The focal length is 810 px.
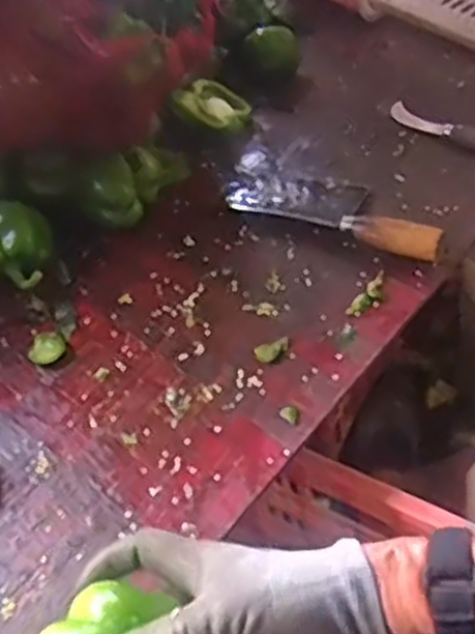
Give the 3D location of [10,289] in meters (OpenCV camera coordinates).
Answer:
(-0.219, -0.029, 0.823)

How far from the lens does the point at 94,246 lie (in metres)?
0.838

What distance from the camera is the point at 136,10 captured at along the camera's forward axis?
79.0 centimetres

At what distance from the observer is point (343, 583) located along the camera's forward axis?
1.332 ft

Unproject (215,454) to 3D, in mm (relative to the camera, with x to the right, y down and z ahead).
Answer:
(-15, 107, 653)

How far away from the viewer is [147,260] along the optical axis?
0.816 metres

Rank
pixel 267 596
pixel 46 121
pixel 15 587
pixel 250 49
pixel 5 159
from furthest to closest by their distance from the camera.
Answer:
pixel 250 49 → pixel 5 159 → pixel 46 121 → pixel 15 587 → pixel 267 596

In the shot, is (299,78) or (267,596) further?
(299,78)

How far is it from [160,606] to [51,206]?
0.509 m

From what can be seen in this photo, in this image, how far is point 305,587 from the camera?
40.6cm

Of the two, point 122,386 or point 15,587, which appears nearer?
point 15,587

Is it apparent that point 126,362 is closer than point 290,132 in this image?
Yes

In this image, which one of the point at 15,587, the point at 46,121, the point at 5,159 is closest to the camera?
the point at 15,587

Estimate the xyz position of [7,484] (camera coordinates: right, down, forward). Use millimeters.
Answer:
(-180, 131, 680)

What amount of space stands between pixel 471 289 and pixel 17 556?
21.80 inches

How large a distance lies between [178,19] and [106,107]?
0.135 m

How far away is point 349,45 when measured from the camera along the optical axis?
3.252 feet

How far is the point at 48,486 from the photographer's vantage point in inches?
25.96

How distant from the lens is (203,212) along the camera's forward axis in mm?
847

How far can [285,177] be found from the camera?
2.810 feet

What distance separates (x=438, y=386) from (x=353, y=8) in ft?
1.663

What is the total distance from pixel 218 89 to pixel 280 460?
48.2 cm

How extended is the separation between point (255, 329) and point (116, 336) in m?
0.127
